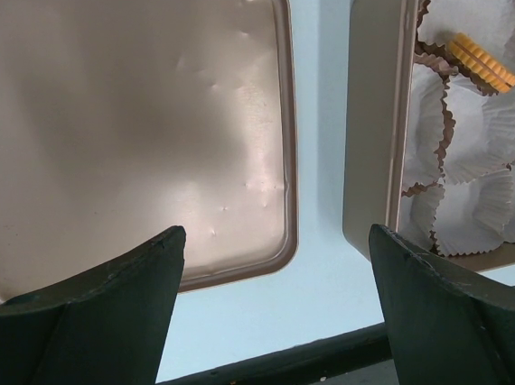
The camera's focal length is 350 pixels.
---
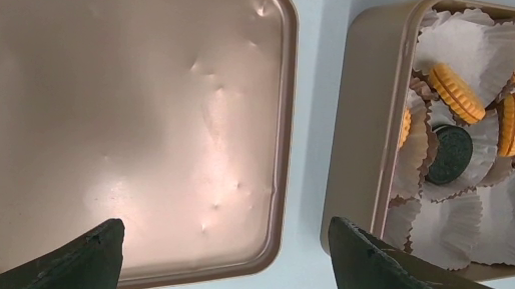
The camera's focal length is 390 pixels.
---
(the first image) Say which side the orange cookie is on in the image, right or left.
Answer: Right.
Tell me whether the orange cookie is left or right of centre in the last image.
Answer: Right.
